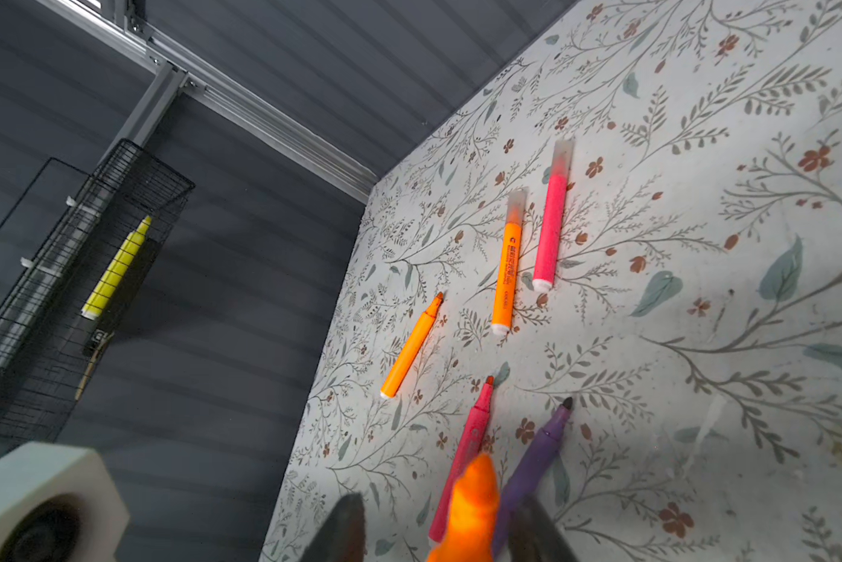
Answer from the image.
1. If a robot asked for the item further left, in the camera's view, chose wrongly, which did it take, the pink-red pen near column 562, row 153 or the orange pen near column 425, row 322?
the pink-red pen
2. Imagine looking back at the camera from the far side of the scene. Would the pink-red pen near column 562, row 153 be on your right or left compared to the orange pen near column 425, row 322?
left
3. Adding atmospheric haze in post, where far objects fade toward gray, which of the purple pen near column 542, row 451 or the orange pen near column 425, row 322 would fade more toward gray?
the orange pen
